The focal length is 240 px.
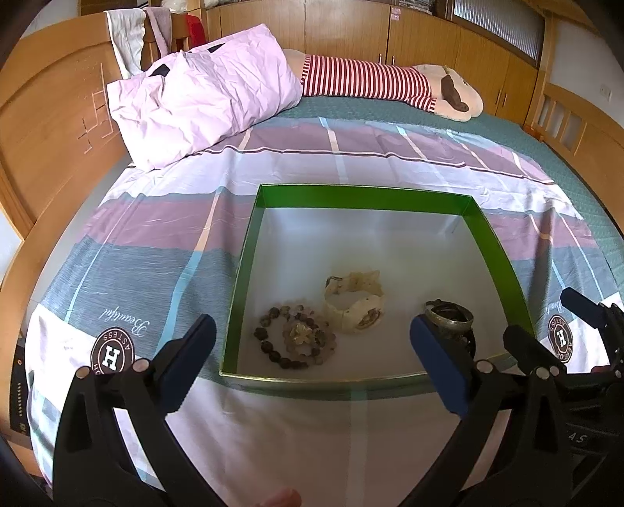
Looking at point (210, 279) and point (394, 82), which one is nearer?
point (210, 279)

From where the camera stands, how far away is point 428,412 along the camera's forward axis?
6.61 inches

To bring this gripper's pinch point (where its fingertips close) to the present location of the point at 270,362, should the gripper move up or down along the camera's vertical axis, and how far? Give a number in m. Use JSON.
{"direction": "down", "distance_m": 0.071}

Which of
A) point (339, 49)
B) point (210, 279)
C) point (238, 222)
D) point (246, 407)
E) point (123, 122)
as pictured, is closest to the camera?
point (246, 407)

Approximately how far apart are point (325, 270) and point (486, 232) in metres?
0.20

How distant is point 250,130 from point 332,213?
0.40 m

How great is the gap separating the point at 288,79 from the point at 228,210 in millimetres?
492

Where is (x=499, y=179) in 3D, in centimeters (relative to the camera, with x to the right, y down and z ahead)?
(46.2, -17.0, 44.0)

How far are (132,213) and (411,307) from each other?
46.1cm

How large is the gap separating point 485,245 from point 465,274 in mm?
50

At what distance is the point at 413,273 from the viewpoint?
271mm

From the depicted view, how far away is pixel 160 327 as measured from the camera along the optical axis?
220mm

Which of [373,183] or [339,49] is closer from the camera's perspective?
[373,183]

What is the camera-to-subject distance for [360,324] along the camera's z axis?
0.711ft

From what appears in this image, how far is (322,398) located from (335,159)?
0.40m

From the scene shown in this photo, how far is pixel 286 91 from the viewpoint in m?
0.58

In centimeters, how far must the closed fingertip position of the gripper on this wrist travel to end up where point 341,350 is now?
10.9

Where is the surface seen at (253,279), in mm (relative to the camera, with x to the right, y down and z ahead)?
(-59, 31, 236)

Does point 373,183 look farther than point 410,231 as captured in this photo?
Yes

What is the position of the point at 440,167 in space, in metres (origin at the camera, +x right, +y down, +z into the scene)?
(0.280, -0.176, 0.446)

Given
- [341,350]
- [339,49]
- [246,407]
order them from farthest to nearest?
[339,49] → [341,350] → [246,407]

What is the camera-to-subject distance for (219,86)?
0.43m

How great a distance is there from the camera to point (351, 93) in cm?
76.3

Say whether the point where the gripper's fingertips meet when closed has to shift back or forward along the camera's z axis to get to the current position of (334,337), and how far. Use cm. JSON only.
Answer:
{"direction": "forward", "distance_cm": 9.2}

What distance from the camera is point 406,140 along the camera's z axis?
0.52 m

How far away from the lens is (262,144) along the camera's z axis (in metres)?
0.48

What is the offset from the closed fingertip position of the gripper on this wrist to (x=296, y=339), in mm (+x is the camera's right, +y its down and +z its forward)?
(-14, 49, 80)
